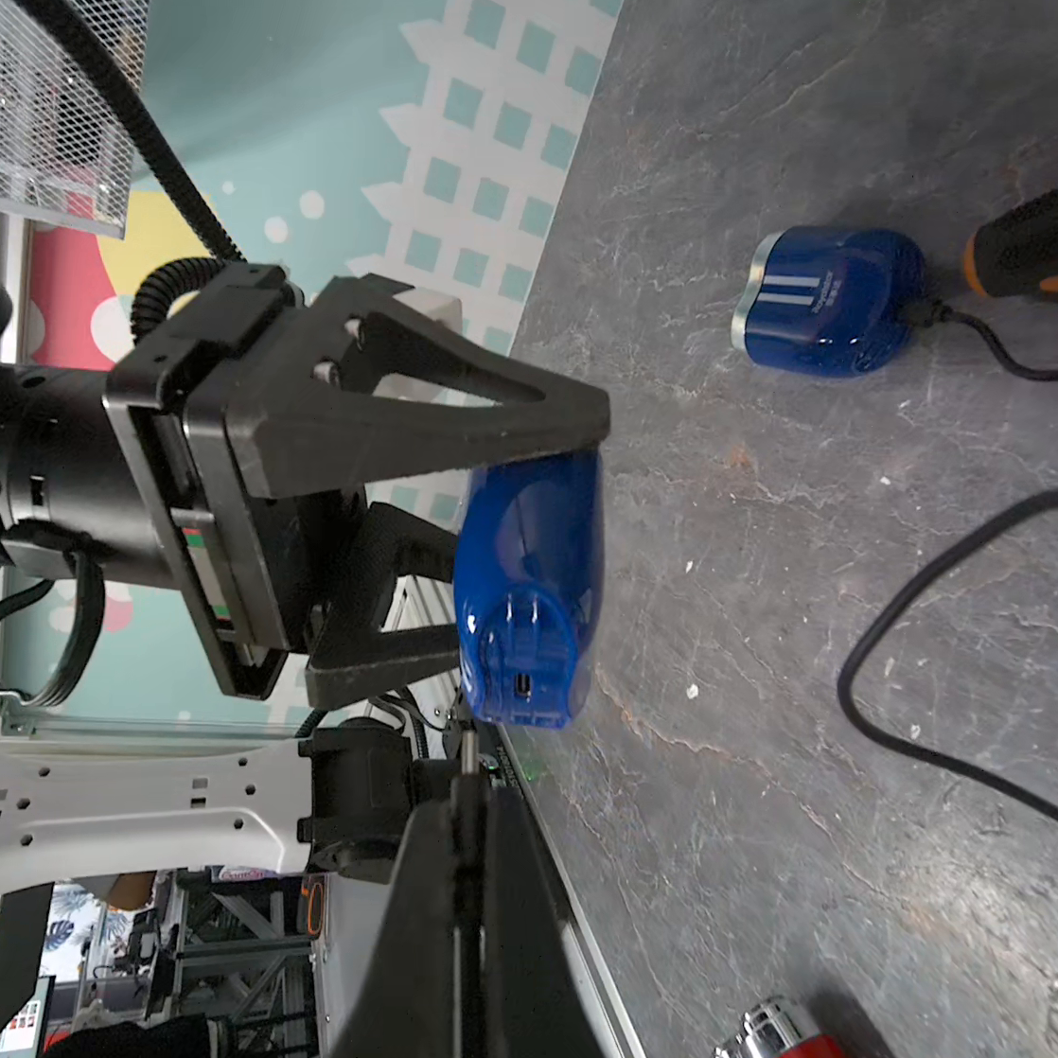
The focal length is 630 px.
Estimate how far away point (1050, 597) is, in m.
0.20
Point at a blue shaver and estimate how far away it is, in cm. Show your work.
Location: (528, 574)
Endpoints: (454, 590), (600, 590)
Span in pixels = 600 - 454 = 146 px
Physical span ~ 3.2 cm
Depth = focal length * physical span / span in pixels = 630 * 3.2 / 146 = 13.8 cm
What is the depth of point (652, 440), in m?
0.38
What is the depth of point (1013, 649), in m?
0.20
